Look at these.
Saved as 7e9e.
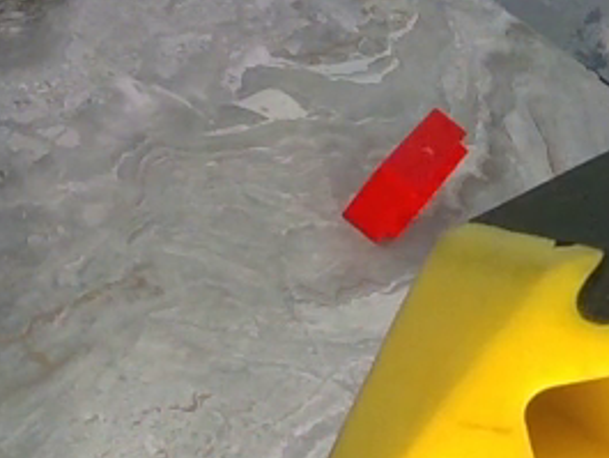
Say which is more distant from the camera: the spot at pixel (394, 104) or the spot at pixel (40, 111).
the spot at pixel (394, 104)
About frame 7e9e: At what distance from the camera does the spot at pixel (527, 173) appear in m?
0.481 m
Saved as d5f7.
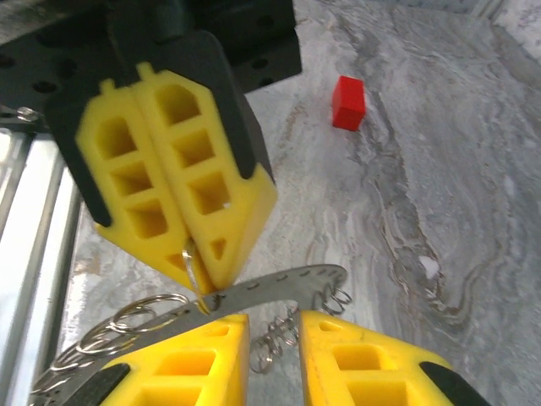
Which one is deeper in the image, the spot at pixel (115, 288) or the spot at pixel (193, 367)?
the spot at pixel (115, 288)
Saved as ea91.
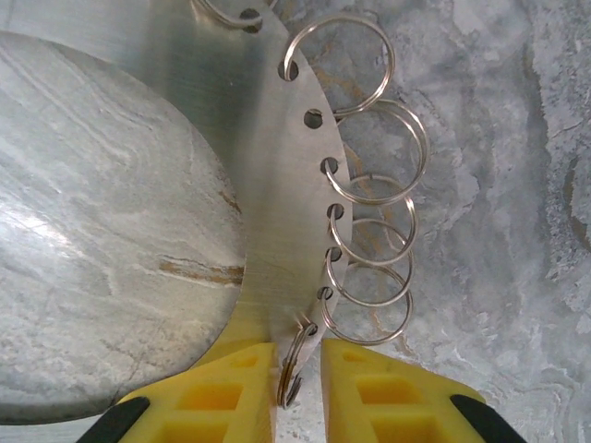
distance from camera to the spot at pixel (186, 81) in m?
0.072 m
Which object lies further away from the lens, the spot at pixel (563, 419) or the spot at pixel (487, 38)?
the spot at pixel (563, 419)
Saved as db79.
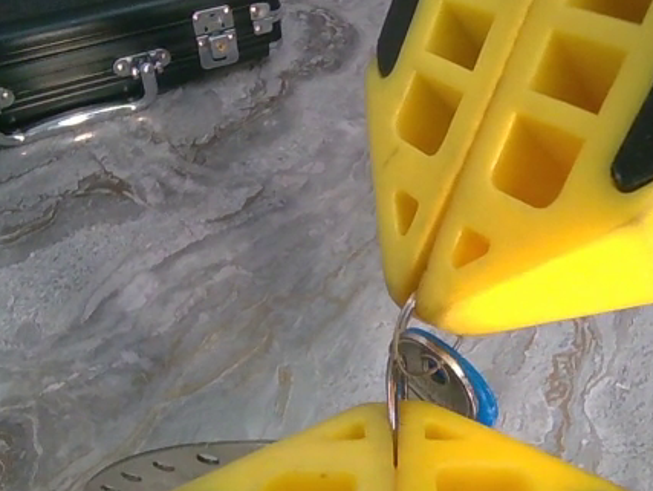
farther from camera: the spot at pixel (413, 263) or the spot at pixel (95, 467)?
the spot at pixel (95, 467)
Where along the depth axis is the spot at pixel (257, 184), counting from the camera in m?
0.356 m
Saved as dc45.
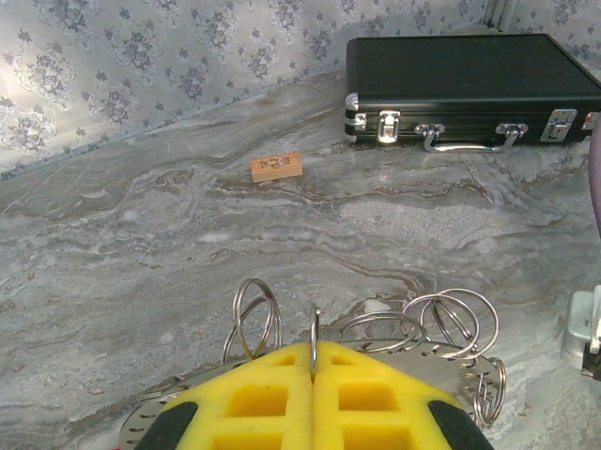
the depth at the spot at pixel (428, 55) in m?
0.499 m
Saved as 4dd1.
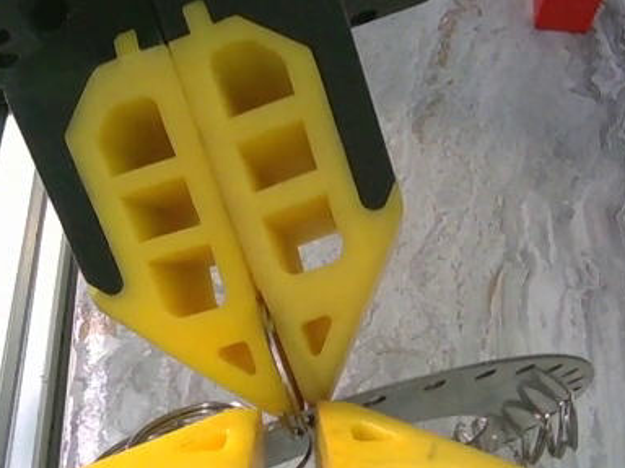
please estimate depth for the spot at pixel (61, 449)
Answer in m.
0.242 m
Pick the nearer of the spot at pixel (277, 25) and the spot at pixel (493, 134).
the spot at pixel (277, 25)
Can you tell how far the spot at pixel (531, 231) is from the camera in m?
0.291 m
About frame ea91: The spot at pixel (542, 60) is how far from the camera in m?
0.095 m
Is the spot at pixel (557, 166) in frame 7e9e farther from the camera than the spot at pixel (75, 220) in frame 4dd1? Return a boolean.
true
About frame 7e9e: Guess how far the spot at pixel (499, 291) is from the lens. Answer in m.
0.084 m
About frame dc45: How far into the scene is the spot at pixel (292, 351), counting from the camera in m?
0.084 m
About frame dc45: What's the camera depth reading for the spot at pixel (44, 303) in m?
0.342 m
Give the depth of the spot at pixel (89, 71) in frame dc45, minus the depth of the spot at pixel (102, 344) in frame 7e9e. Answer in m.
0.191 m
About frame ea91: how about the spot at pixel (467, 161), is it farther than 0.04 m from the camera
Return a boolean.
true
